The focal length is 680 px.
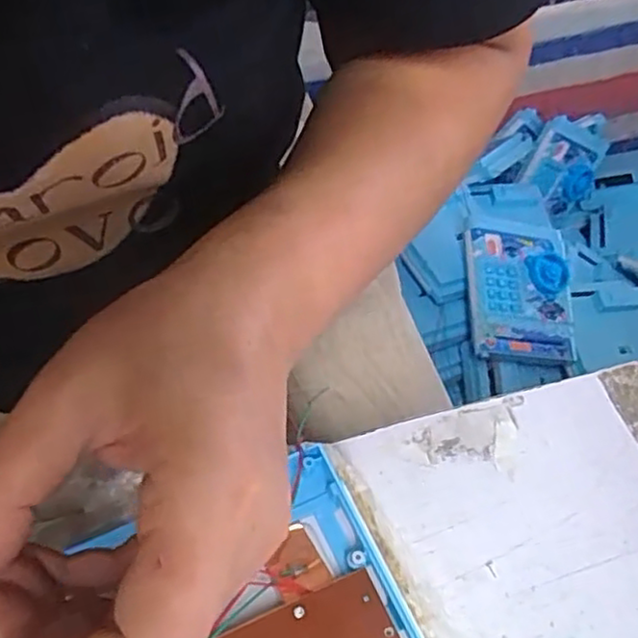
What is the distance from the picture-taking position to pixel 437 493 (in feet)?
0.969

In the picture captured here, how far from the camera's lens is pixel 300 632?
222mm

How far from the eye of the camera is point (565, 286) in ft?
2.560

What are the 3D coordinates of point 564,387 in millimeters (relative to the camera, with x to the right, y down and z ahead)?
(118, 35, 328)

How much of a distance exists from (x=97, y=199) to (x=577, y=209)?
960 millimetres

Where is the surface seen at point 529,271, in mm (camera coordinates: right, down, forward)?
(234, -46, 774)

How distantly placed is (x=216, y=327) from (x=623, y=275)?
32.59 inches

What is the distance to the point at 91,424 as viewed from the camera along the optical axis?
0.170 m

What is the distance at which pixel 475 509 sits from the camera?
293 mm

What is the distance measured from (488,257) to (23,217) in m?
0.612

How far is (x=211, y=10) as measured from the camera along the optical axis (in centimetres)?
21.2

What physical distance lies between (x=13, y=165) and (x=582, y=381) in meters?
0.263

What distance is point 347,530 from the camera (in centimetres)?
25.0

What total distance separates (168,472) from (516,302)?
2.147 feet

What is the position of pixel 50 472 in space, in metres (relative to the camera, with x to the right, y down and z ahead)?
(-0.068, 0.040, 0.169)

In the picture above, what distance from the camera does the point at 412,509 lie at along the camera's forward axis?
29.1 cm

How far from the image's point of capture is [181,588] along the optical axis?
143 millimetres

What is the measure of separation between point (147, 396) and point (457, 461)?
0.178m
